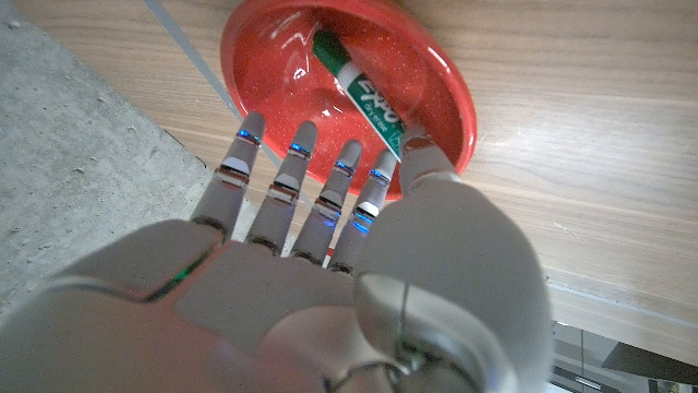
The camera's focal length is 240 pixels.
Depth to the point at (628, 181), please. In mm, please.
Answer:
180 millimetres
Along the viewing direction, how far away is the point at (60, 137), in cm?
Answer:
31.3 centimetres
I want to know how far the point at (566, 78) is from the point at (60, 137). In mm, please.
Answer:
524 millimetres
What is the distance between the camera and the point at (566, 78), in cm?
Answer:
13.6 centimetres
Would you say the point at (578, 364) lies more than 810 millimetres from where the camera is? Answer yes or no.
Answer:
yes
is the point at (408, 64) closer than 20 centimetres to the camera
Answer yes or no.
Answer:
yes
